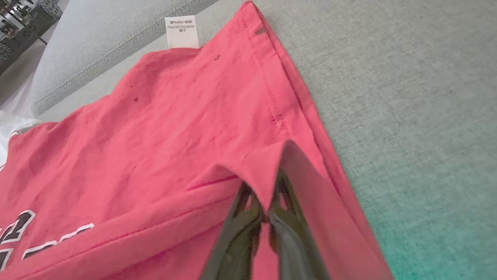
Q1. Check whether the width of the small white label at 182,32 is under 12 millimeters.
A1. No

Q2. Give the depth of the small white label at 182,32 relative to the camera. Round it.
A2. 0.22 meters

